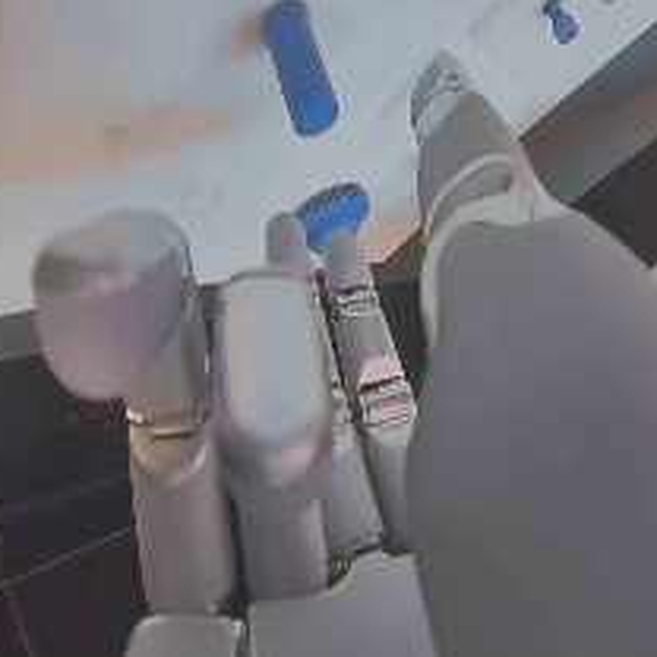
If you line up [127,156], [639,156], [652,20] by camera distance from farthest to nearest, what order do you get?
[639,156]
[652,20]
[127,156]

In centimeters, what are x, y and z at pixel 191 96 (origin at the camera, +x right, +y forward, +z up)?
(-6.1, 16.9, 7.5)

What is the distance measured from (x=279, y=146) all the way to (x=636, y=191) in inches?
25.84

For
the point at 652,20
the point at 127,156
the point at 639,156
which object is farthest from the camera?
the point at 639,156

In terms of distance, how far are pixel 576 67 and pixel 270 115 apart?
0.23 meters

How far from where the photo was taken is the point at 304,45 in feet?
0.44

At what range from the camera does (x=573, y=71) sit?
0.855ft

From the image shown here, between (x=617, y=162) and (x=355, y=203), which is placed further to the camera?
(x=617, y=162)

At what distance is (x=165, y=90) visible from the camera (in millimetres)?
160

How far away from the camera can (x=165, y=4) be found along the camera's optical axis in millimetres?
130

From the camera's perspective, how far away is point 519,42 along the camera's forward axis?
21.0 centimetres

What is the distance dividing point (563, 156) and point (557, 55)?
0.24 m

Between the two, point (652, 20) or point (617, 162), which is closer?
point (652, 20)

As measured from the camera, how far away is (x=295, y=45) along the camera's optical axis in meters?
0.14

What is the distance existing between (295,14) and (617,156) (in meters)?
0.62

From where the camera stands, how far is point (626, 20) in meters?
0.22

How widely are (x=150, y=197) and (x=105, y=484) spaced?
1.960 ft

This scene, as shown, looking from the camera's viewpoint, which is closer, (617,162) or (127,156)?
(127,156)

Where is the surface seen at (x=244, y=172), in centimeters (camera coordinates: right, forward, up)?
(-4.8, 23.3, 6.7)

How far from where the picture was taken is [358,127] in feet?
0.79

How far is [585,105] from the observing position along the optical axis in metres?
0.33

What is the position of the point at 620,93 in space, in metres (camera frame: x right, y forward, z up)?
(0.285, 0.333, 0.196)

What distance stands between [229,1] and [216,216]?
0.418 ft
